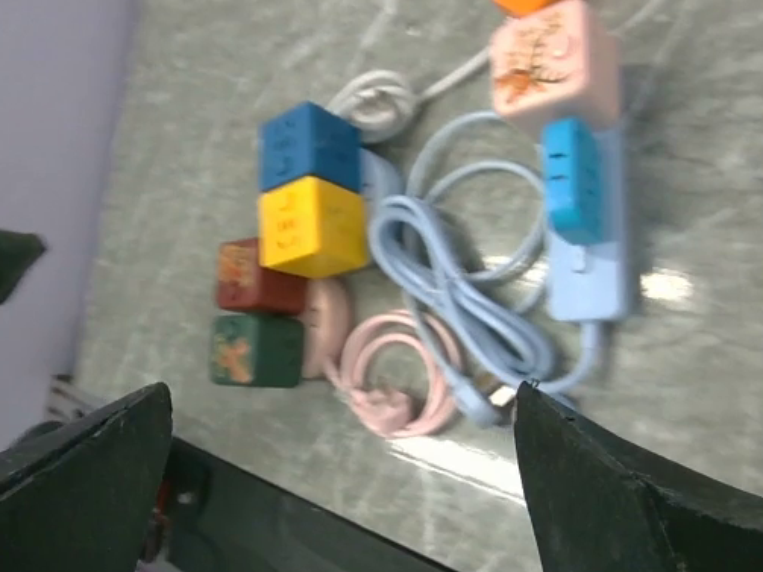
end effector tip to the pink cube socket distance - 258 mm.
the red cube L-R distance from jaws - 84 mm to the left.
